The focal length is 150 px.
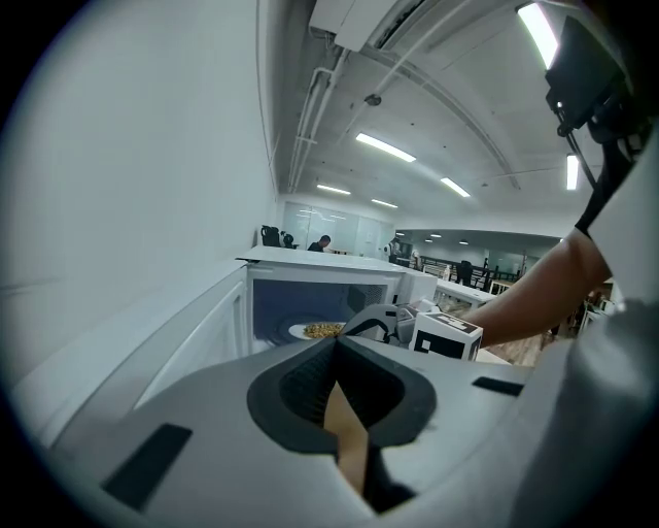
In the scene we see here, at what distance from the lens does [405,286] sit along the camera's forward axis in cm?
33.5

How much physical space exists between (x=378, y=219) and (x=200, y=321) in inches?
229.07

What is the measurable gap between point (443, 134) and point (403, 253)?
12.814ft

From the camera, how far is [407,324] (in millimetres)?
169

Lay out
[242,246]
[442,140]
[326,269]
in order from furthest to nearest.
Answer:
[442,140], [242,246], [326,269]

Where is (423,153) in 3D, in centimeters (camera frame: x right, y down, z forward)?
(227.0, -266.1, 301.9)

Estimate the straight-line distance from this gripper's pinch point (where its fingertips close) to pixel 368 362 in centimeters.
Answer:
4.1

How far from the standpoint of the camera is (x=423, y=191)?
15.688 ft

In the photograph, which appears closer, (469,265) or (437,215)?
(469,265)

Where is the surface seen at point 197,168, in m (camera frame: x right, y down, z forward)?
(-0.545, -0.379, 0.458)

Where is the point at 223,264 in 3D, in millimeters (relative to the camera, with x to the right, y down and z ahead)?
(-142, 4, 183)

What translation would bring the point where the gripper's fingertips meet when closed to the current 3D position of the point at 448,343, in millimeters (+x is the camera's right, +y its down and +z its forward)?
(103, 25, 7)

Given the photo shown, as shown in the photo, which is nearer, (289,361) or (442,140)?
(289,361)

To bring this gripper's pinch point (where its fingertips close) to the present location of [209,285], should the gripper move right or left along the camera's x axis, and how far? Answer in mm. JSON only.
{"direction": "left", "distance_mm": 112}

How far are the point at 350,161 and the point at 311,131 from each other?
2.54 metres

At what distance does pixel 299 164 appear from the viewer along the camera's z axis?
3469mm

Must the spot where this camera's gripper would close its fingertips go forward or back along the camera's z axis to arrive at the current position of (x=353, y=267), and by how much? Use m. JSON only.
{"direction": "forward", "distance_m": 0.195}

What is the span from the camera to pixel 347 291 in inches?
20.10

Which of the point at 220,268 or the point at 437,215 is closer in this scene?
the point at 220,268

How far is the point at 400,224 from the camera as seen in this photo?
5.40 metres

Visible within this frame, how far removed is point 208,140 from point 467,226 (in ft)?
19.79

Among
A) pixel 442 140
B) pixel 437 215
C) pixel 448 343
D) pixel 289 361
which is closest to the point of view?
pixel 289 361

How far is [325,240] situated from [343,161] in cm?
310.1

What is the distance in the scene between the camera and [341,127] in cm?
278.1

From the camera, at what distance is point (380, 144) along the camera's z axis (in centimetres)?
221.0

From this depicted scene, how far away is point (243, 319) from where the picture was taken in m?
0.22

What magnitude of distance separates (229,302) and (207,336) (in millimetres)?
53
